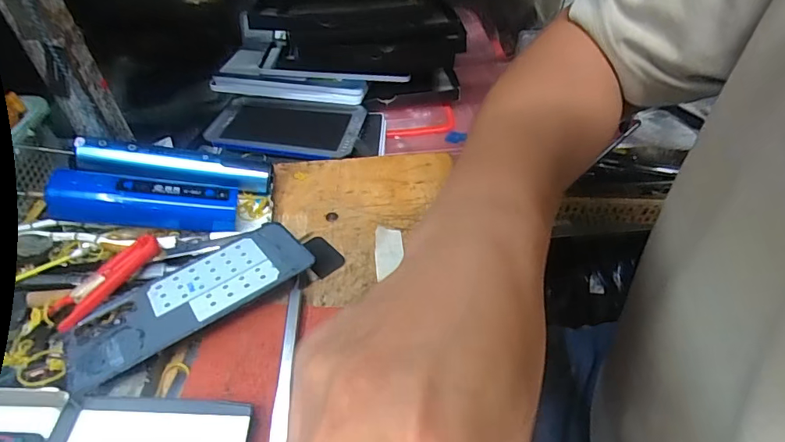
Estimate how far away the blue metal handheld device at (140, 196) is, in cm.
36.0
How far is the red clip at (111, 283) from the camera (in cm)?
32.1
